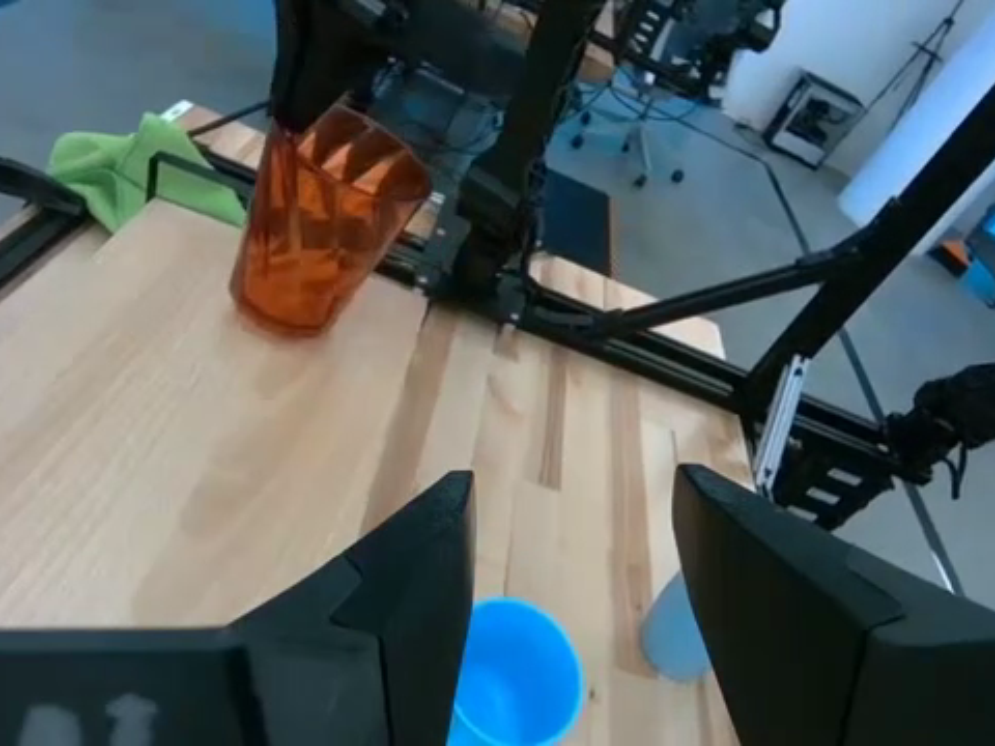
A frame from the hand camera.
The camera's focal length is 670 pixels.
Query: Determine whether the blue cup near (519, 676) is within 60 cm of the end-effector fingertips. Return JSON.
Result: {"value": true}
